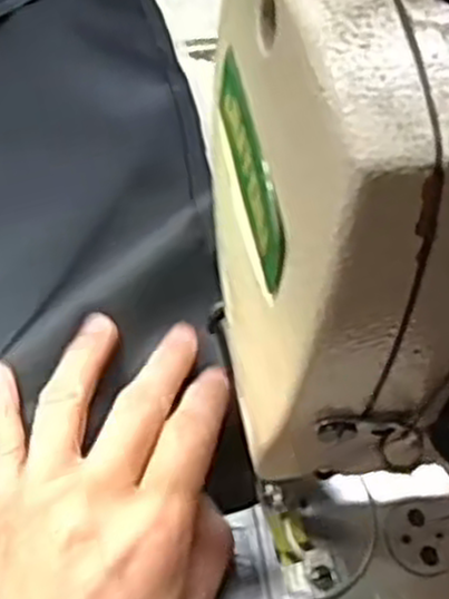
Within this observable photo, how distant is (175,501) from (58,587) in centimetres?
4.3

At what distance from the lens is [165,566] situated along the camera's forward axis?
27.1 cm

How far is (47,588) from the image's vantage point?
0.268 m

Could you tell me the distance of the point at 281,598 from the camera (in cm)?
31.8

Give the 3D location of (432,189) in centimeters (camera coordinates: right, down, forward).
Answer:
(3.0, -1.6, 12.5)

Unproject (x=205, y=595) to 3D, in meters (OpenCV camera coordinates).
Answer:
(-0.007, 0.097, 0.299)

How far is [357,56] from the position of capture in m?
0.125

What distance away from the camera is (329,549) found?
329 millimetres

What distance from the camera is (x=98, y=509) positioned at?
27.8cm

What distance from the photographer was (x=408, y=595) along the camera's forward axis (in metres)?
0.323

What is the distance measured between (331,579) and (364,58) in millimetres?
240

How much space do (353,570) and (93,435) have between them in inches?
4.20

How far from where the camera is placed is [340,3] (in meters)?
0.130

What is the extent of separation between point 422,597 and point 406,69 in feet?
0.804

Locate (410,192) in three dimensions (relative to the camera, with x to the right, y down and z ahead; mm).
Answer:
(27, -16, 125)

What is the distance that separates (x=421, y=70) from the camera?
12.5 centimetres

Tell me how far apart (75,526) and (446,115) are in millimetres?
194
